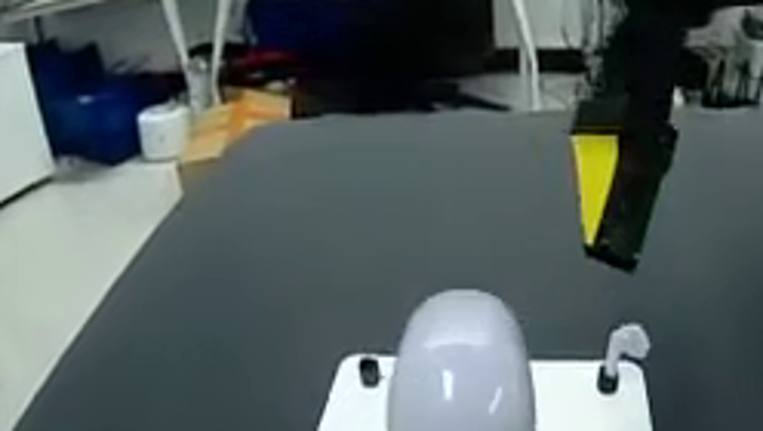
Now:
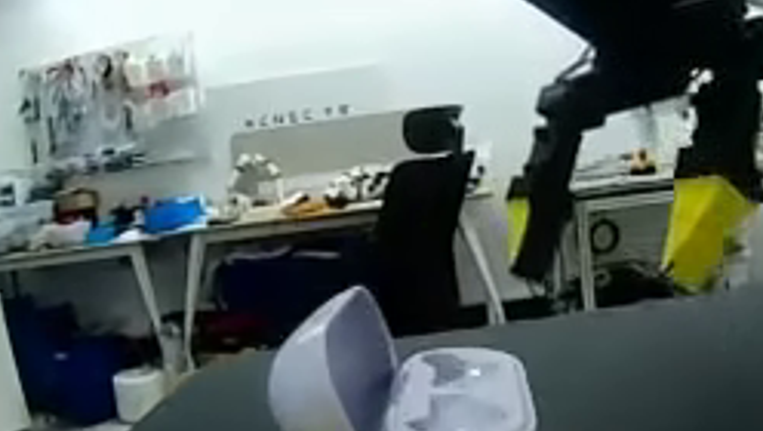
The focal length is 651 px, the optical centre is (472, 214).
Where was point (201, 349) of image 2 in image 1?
[228, 83]
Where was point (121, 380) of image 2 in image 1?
[146, 118]
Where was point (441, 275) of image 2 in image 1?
[478, 20]
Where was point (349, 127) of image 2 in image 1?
out of view
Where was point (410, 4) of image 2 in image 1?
out of view
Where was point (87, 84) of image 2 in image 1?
out of view
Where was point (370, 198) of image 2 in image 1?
out of view
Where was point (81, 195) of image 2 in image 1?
out of view
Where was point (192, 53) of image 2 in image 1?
out of view
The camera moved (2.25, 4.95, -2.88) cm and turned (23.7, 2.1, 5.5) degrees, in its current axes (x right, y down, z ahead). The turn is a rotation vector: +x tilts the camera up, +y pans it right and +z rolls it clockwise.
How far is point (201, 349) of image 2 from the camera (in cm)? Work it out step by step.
Same point in image 1: (228, 83)
Lens distortion: too large to triangulate
Estimated depth: about 262.1 cm
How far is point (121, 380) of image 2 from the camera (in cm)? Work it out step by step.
Same point in image 1: (146, 118)
Lens distortion: too large to triangulate
Estimated depth: about 232.5 cm
